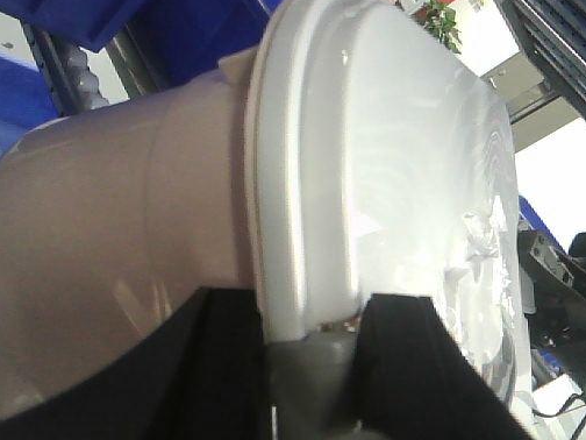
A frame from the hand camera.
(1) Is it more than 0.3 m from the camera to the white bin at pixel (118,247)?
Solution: no
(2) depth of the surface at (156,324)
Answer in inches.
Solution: ~5.9 in
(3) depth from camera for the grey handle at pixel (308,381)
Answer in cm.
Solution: ~10.8 cm
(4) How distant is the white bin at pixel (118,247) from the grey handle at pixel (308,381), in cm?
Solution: ~7.0 cm
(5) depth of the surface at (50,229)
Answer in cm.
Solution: ~16.5 cm
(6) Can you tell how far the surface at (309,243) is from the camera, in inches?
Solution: ~4.5 in
